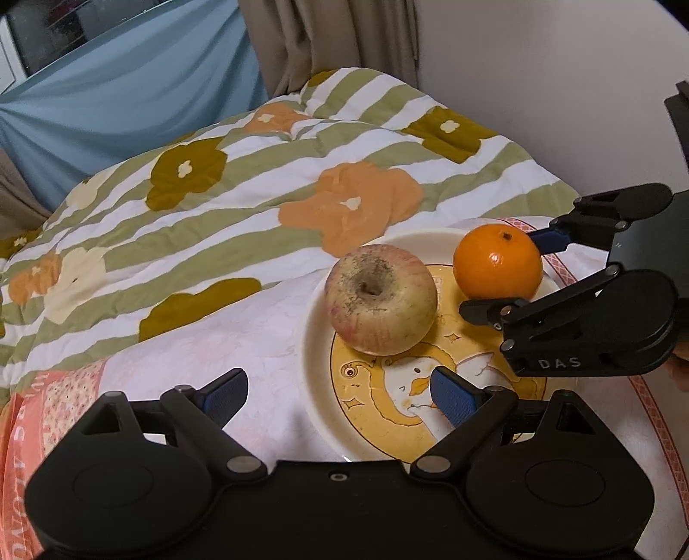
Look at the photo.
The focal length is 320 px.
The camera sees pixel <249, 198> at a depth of 26in.
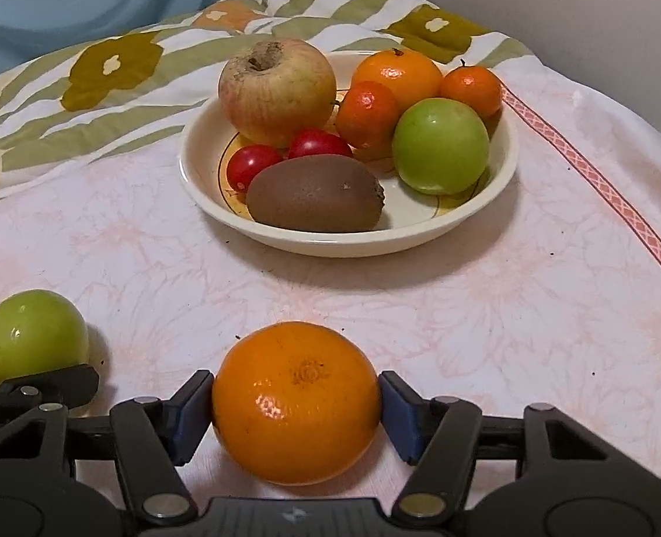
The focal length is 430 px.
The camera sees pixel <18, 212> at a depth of 11in.
